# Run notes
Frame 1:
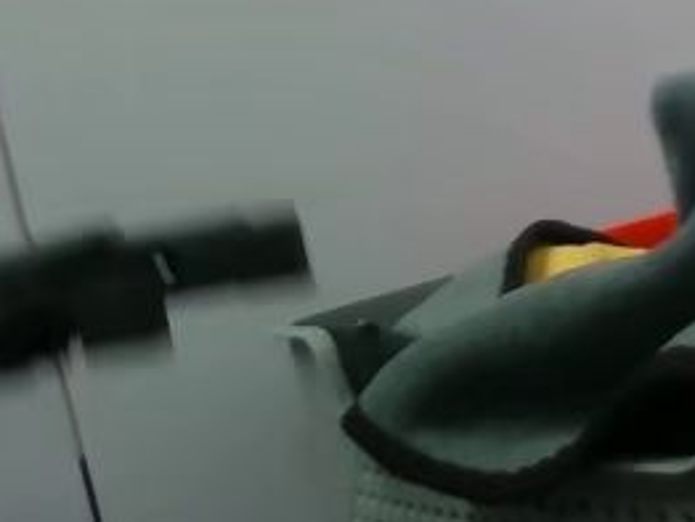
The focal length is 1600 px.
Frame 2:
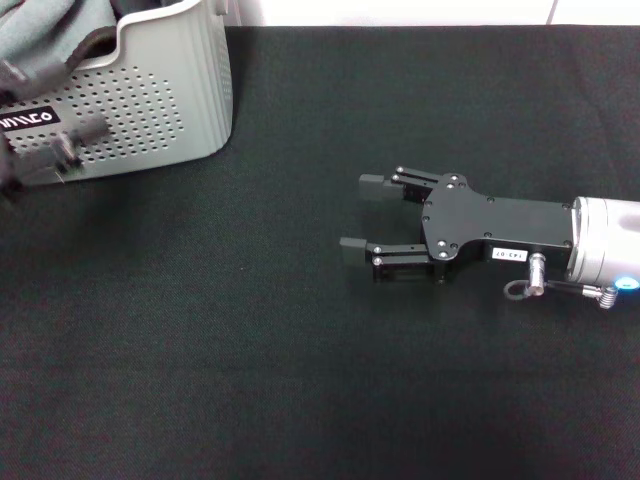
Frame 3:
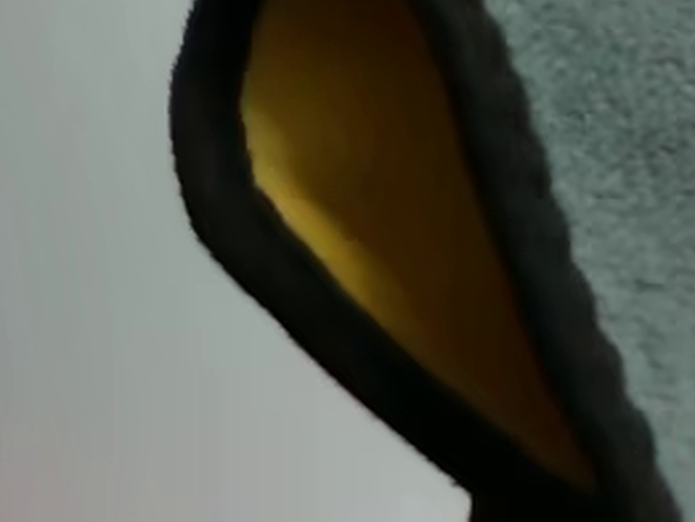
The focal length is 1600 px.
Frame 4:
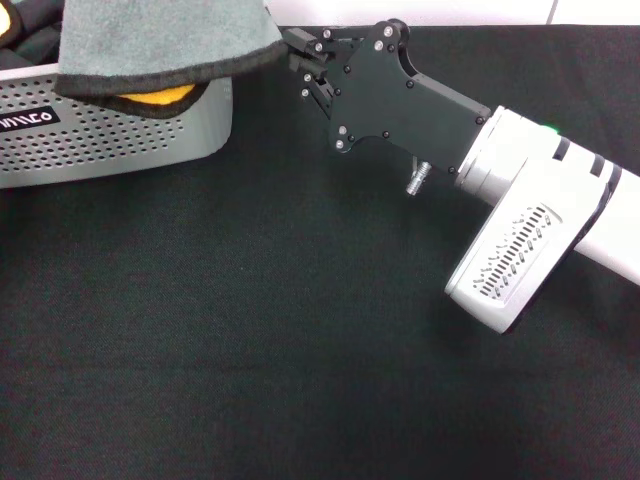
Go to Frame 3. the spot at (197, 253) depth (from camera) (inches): 27.2
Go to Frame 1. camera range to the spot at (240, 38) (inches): 29.0
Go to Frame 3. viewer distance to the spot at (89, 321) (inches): 26.7
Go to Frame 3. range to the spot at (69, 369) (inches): 26.8
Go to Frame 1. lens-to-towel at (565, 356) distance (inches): 18.5
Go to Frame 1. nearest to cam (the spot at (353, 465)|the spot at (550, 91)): spot at (353, 465)
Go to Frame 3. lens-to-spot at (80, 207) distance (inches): 26.1
